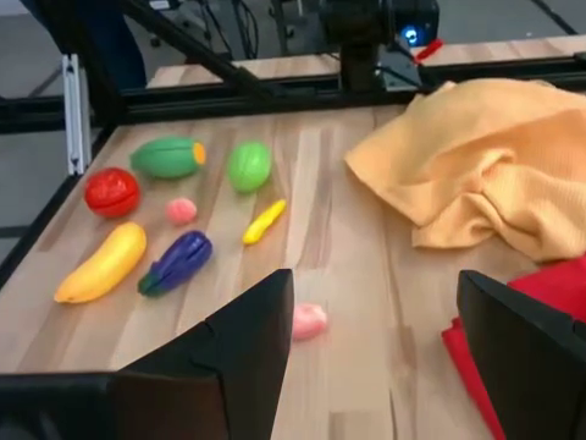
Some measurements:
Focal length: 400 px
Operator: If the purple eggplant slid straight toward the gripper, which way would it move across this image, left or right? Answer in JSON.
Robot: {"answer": "right"}
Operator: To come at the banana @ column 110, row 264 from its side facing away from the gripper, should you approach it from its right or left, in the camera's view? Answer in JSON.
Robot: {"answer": "left"}
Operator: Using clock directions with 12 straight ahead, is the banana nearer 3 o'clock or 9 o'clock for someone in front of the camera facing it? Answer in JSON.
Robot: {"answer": "3 o'clock"}
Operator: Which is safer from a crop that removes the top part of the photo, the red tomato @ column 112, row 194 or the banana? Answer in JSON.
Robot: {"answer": "the banana"}
